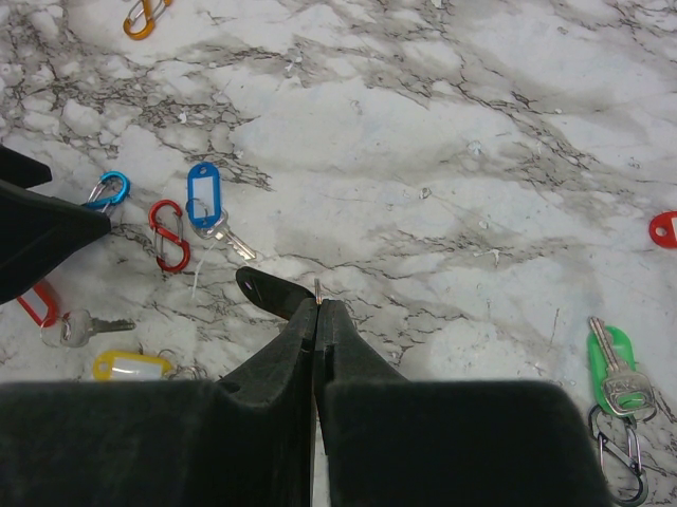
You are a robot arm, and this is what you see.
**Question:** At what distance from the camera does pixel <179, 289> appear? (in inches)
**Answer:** 10.8

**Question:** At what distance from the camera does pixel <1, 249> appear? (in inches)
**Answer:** 8.3

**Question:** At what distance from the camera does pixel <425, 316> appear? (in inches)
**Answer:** 9.9

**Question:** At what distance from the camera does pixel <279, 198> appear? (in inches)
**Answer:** 11.1

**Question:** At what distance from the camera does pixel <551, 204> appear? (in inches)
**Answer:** 10.2

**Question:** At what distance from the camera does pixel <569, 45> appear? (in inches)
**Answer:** 11.1

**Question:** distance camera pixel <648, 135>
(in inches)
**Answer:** 10.3

